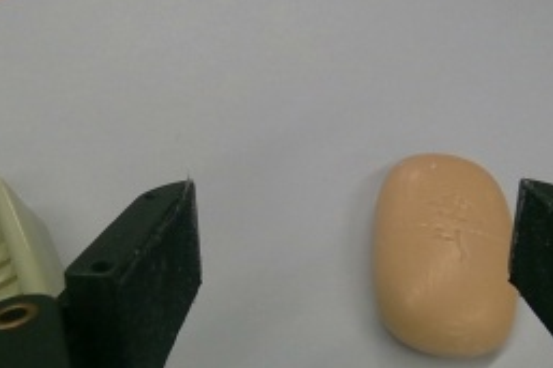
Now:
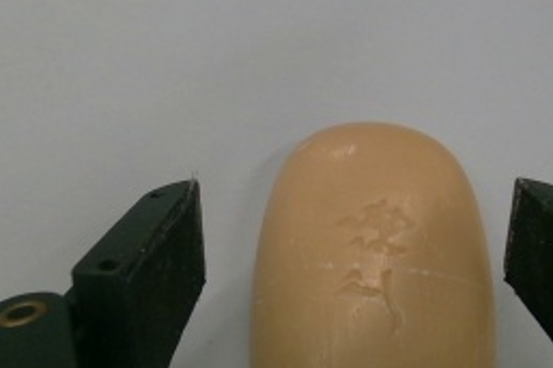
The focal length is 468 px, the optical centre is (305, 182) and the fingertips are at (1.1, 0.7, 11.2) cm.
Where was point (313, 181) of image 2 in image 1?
[406, 186]
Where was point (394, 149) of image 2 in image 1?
[456, 170]
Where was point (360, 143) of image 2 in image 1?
[437, 163]
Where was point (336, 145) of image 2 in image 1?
[419, 165]
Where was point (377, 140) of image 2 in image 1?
[446, 163]
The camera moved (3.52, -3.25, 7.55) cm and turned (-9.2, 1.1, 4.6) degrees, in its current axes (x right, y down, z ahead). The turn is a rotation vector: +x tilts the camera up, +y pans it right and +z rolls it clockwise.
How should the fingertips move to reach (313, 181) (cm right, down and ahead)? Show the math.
In image 1: (406, 186)
Lens distortion: small
With the camera's turn undone = (406, 186) rotated by (9.2, -1.1, -4.6) degrees = (395, 103)
Shift in x = 395 - 313 = 82 px
Pixels from centre = 395 - 305 = 90 px
Depth = (focal length * move right - pixels from centre * move ahead) / shift = (468 * 3.52 - 90 * 7.55) / 82 = (1647.36 - 679.5) / 82 = 967.86 / 82 = 11.8 cm
Right of the camera = (x - centre x) * depth / focal length = (313 - 305) * 11.8 / 468 = 0.2 cm
Down from the camera = (y - centre y) * depth / focal length = (181 - 182) * 11.8 / 468 = 0.0 cm
From the fingertips = (right, down, depth) - fingertips = (0.2, 0.0, 11.8) - (1.1, 0.7, 11.2) = (-0.9, -0.7, 0.6) cm
Between the fingers? maybe
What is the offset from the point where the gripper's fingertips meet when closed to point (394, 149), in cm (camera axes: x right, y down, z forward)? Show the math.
In image 1: (456, 170)
Lens distortion: small
With the camera's turn undone = (456, 170) rotated by (9.2, -1.1, -4.6) degrees = (444, 82)
Shift in y = 82 - 149 = -67 px
Pixels from centre = 82 - 182 = -100 px
Depth = (focal length * move down - pixels from centre * move ahead) / shift = (468 * (-3.25) - (-100) * 7.55) / (-67) = (-1521 - (-755)) / (-67) = -766 / (-67) = 11.4 cm
Right of the camera = (x - centre x) * depth / focal length = (394 - 305) * 11.4 / 468 = 2.2 cm
Down from the camera = (y - centre y) * depth / focal length = (149 - 182) * 11.4 / 468 = -0.8 cm
From the fingertips = (right, down, depth) - fingertips = (2.2, -0.8, 11.4) - (1.1, 0.7, 11.2) = (1.1, -1.5, 0.2) cm
Between the fingers? maybe
